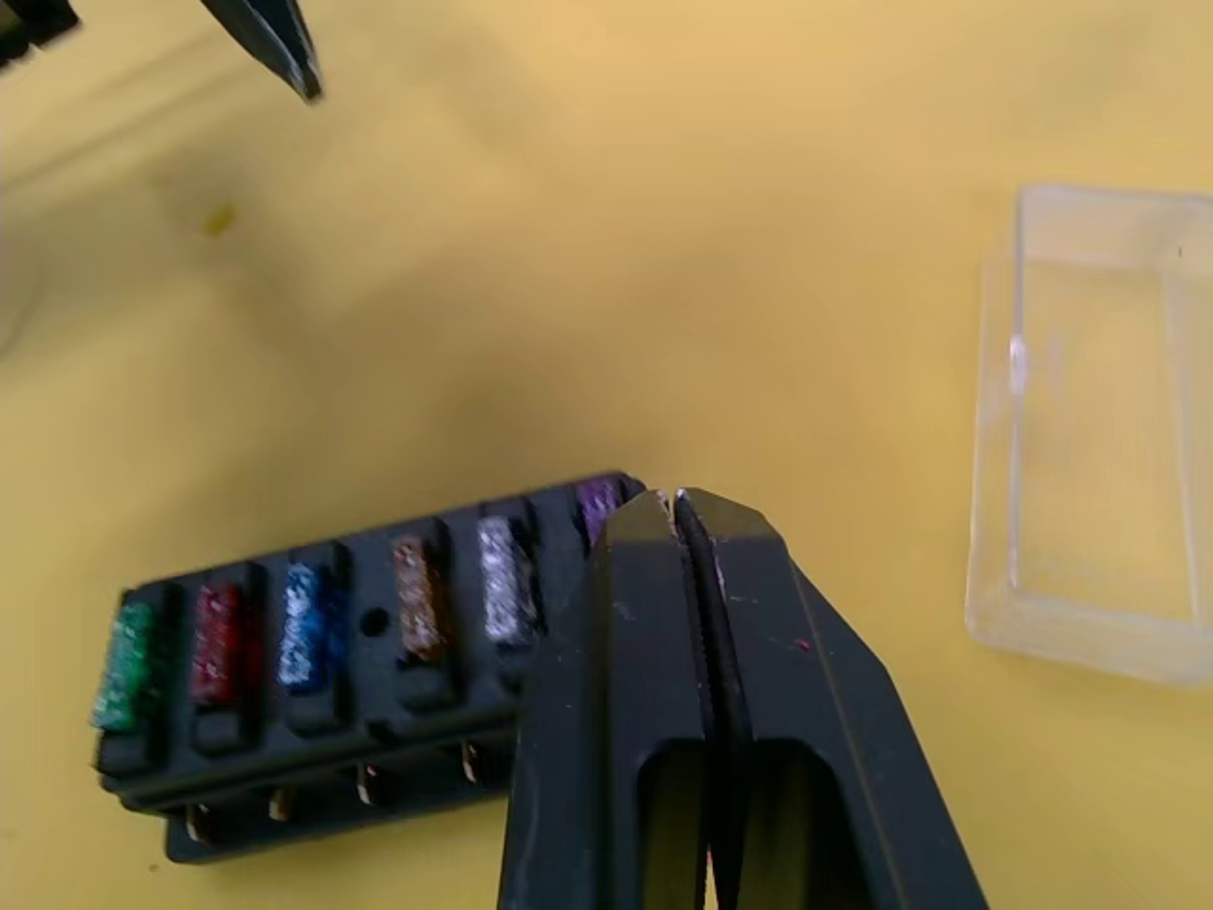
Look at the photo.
Input: What's the physical length of the green fuse at pixel <127, 696>?
Output: ~0.8in
Input: How far away from the viewer does the purple fuse at pixel <596, 493> sit?
Output: ~4.9in
Input: Looking at this photo, what's the depth of the green fuse at pixel <127, 696>?
Output: ~4.4in
